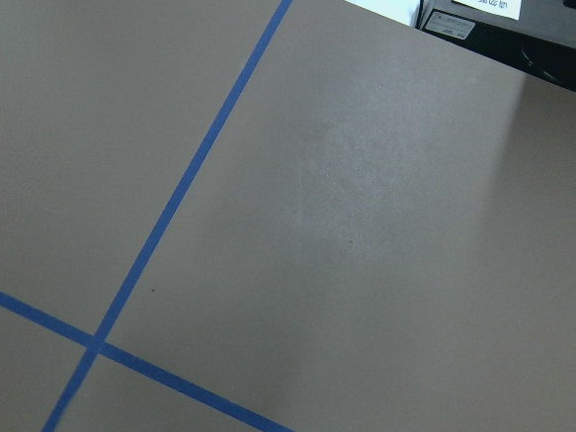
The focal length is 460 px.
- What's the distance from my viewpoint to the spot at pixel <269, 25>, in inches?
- I'd say 17.9 inches.
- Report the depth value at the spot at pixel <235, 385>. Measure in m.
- That's 0.362 meters.
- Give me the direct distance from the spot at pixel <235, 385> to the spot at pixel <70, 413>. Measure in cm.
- Somewhere around 12.8 centimeters.
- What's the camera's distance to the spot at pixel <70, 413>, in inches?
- Maybe 13.6 inches.
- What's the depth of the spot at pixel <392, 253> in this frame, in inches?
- Close to 15.8 inches.
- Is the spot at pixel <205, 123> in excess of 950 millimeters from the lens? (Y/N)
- N
